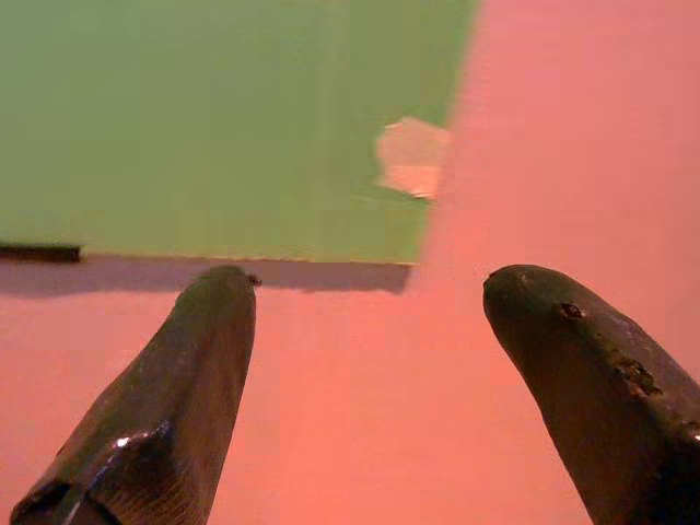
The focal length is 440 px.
Operator: Tell me if point (571, 220) is nearer to the camera than 100 mm. Answer yes or no.
Robot: no
Operator: Where along the depth axis is point (7, 217), counting from the camera?
Robot: 244 mm
Operator: Which is nearer to the camera, would you say: point (337, 39) or point (101, 218)?
Robot: point (337, 39)
Operator: How far off is point (523, 105) from whoever took this picture?
Robot: 255 mm
Operator: What's the depth to point (541, 152)?
Robot: 274 mm
Operator: Not the pixel distance, the real one: how far is point (101, 218) from point (523, 105)?
Robot: 251 mm
Operator: Depth reading at point (417, 205)?
Robot: 272 mm
